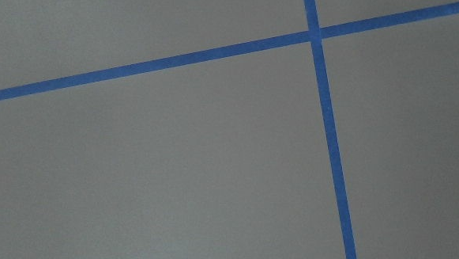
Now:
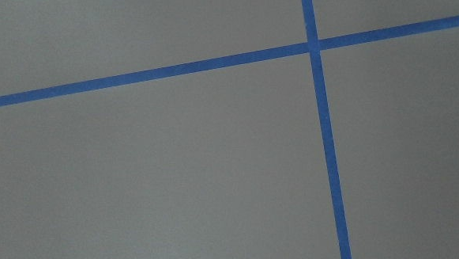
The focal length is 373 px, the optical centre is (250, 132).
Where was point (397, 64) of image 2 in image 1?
[400, 52]
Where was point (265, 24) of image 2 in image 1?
[264, 12]
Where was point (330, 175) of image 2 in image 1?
[333, 166]
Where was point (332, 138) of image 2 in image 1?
[334, 128]
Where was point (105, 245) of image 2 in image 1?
[106, 241]
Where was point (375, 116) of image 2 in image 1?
[378, 105]
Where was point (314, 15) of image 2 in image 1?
[314, 3]
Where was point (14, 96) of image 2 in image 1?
[8, 90]
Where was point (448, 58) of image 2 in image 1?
[452, 45]
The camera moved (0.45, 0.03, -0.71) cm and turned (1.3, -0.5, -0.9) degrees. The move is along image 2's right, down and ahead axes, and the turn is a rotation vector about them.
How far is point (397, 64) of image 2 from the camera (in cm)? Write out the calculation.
In image 1: (400, 52)
Lens distortion: small
Without the rotation = (400, 52) rotated by (-1.3, 0.5, 0.9) degrees = (404, 63)
Shift in x = 404 - 397 = 7 px, too small to triangulate
Depth ~ 37.0 cm
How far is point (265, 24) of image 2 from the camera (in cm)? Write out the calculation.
In image 1: (264, 12)
Lens distortion: small
Without the rotation = (264, 12) rotated by (-1.3, 0.5, 0.9) degrees = (269, 21)
Shift in x = 269 - 265 = 4 px, too small to triangulate
Depth ~ 37.7 cm
